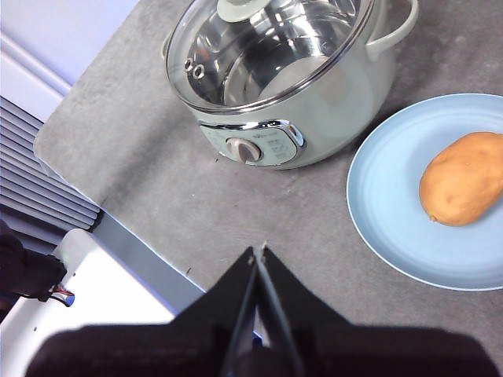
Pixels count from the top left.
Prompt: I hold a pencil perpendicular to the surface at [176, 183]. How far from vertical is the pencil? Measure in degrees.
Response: About 0 deg

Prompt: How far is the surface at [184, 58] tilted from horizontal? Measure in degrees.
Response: About 35 deg

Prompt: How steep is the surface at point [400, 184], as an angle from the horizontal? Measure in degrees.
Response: About 1 deg

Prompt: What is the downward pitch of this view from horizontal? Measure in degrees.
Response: About 53 deg

